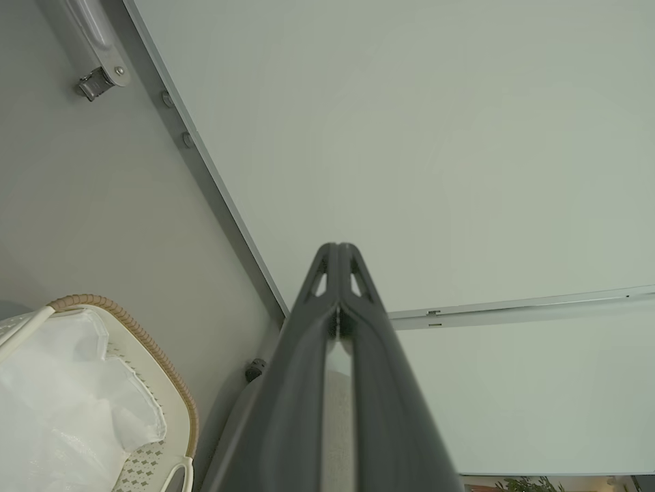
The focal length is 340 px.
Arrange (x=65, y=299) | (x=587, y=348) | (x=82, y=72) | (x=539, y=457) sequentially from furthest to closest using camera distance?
(x=539, y=457)
(x=587, y=348)
(x=82, y=72)
(x=65, y=299)

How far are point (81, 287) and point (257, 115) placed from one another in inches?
16.51

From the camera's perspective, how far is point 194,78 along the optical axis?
2.012 feet

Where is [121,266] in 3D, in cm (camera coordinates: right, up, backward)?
(-35.0, -3.4, -56.6)

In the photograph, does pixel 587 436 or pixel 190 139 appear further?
pixel 587 436

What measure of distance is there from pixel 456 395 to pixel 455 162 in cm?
77.3

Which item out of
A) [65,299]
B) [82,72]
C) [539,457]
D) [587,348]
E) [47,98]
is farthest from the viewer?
[539,457]

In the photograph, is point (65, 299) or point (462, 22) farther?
point (462, 22)

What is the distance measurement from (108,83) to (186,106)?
15.2cm

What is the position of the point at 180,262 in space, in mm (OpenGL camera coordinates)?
(-305, -34, -697)

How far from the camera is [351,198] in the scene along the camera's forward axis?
718 millimetres

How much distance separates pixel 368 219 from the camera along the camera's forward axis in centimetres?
74.5

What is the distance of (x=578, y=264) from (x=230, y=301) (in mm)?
804

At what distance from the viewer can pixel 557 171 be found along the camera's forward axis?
596mm

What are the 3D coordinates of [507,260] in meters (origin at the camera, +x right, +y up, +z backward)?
(0.406, -0.031, -0.748)

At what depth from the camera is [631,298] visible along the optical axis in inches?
27.18

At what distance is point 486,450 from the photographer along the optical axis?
121.5 cm

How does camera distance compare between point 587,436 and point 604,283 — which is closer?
point 604,283

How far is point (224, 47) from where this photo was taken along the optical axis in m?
0.573

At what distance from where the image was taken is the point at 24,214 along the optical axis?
1.419ft

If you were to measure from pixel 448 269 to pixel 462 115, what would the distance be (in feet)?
1.185

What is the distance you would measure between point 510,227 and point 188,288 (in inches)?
27.13

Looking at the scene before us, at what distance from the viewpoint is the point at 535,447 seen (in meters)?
1.142
